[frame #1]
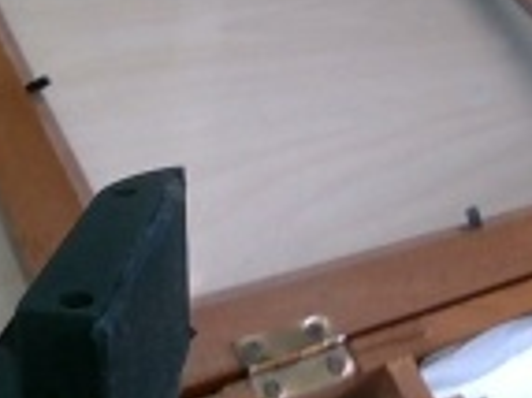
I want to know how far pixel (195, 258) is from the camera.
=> 9.3in
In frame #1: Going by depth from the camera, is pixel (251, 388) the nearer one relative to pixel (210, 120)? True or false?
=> true
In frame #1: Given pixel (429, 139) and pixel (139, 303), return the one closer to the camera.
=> pixel (139, 303)
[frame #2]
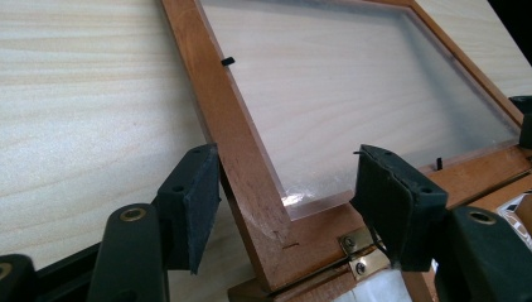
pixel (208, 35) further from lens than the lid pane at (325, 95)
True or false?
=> false
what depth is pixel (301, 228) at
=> 3.8in
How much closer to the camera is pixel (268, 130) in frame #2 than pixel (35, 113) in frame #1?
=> 1.7in
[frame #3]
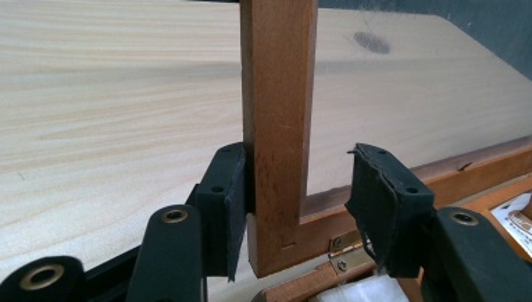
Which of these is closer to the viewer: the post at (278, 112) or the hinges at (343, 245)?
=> the post
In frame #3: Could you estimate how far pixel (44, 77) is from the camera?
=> 8.2in
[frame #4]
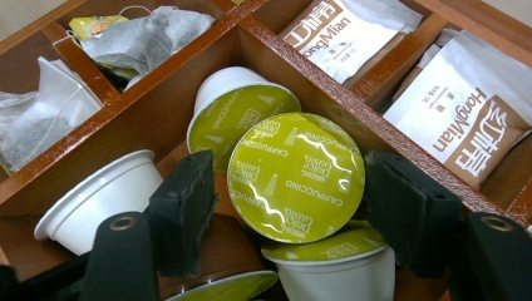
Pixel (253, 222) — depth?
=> 3.9in
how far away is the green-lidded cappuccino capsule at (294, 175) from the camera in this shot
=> 4.0in
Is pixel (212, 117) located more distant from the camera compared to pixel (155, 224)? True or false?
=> true
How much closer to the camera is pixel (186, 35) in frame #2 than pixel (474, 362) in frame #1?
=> 2.7in
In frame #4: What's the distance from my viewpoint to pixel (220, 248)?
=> 3.6in
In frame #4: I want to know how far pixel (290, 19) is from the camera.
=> 5.5in
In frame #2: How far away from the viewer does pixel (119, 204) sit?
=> 4.6in
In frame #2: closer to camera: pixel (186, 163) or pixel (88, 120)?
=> pixel (186, 163)
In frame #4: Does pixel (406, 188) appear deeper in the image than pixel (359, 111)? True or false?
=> false
